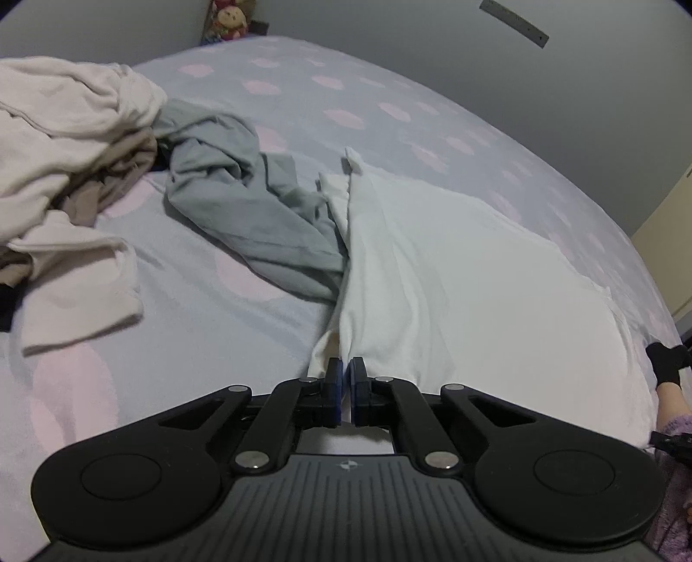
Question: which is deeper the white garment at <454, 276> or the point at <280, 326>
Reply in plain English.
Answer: I'd go with the white garment at <454, 276>.

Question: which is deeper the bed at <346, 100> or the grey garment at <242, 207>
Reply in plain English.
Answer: I'd go with the bed.

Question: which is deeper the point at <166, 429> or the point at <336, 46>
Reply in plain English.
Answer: I'd go with the point at <336, 46>.

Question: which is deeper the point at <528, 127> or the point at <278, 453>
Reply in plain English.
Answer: I'd go with the point at <528, 127>.

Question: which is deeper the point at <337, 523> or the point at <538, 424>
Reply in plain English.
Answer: I'd go with the point at <538, 424>.

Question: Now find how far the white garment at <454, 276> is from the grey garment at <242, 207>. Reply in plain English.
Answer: Roughly 20.0 centimetres in a straight line.

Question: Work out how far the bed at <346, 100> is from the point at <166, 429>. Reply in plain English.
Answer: Best guess: 58.8 centimetres.

